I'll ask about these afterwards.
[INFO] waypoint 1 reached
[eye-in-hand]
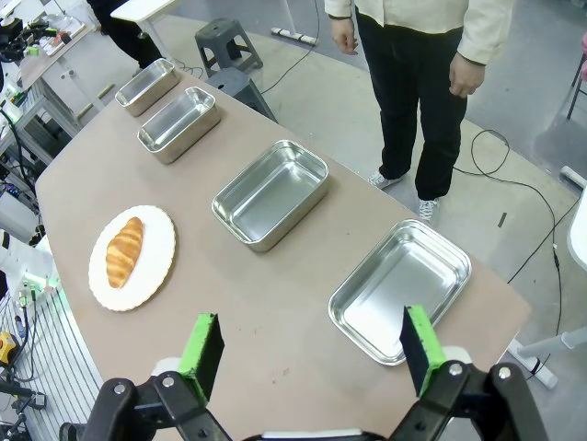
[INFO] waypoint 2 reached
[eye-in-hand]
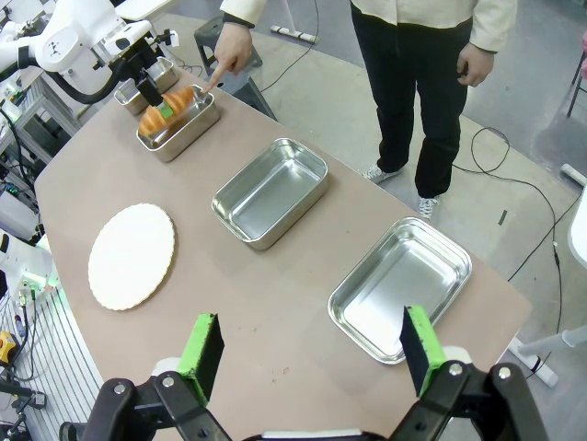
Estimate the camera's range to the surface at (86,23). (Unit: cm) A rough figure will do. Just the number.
44
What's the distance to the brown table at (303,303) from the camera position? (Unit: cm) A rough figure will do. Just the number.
48
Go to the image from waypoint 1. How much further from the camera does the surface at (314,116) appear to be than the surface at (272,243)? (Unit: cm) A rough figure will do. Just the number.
140
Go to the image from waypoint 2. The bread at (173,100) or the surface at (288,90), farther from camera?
surface at (288,90)
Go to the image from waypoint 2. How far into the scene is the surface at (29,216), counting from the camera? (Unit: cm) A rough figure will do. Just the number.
192
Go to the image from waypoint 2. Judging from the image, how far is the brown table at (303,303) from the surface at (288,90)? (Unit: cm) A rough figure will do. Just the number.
187
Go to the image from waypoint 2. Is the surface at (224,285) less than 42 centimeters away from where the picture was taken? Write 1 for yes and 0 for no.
0
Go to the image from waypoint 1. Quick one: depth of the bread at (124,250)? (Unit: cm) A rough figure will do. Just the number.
57
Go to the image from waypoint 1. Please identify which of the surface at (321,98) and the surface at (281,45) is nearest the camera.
surface at (321,98)
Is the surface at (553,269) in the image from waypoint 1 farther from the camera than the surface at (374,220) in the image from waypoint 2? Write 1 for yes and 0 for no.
1
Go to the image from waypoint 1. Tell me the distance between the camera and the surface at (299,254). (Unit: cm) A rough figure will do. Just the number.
52
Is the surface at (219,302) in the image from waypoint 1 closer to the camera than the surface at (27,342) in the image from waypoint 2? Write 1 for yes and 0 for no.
1
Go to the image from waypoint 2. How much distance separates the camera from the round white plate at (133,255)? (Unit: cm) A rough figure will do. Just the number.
59
